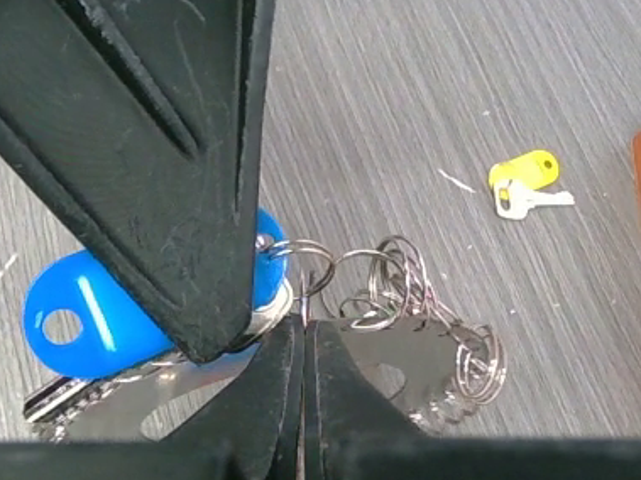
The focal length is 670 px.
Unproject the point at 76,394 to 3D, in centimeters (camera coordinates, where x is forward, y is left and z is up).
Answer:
(12.1, 4.5, -2.9)

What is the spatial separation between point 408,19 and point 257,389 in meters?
0.387

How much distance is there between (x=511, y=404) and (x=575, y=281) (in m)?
0.086

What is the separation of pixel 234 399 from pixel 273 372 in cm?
1.3

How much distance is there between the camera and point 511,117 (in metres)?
0.423

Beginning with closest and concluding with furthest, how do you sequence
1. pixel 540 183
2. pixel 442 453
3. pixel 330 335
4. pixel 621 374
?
pixel 442 453 → pixel 330 335 → pixel 621 374 → pixel 540 183

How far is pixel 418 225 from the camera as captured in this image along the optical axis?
0.381m

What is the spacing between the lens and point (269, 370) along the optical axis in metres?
0.109

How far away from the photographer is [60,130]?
0.336 ft

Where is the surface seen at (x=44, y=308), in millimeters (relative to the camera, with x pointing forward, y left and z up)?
(109, 46, -11)

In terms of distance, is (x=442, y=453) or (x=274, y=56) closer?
(x=442, y=453)

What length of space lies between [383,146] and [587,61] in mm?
166

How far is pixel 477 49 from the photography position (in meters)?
0.441

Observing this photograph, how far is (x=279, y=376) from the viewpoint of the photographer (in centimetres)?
10.6

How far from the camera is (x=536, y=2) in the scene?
18.37 inches

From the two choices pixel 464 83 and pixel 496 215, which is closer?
pixel 496 215

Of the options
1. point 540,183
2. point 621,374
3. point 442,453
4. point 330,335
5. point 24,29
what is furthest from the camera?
point 540,183

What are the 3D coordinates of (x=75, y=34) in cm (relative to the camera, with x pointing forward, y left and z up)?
(10.1, 3.8, 3.1)

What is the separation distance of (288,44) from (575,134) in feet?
0.627

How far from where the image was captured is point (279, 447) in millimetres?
79

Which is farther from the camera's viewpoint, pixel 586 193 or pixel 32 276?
pixel 586 193

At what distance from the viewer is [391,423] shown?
8.7 cm

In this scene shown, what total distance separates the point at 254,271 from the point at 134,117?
36mm
